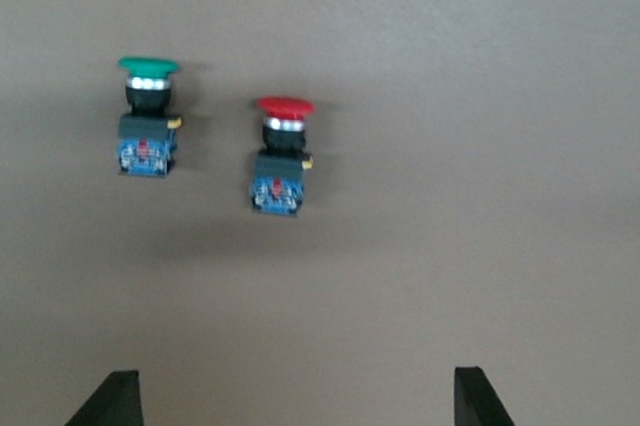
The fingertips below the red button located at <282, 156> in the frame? Yes.
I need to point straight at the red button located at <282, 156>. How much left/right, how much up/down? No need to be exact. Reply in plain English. Shift it 2 cm to the left and 5 cm up.
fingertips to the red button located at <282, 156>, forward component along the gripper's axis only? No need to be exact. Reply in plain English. 21 cm along the approach axis.
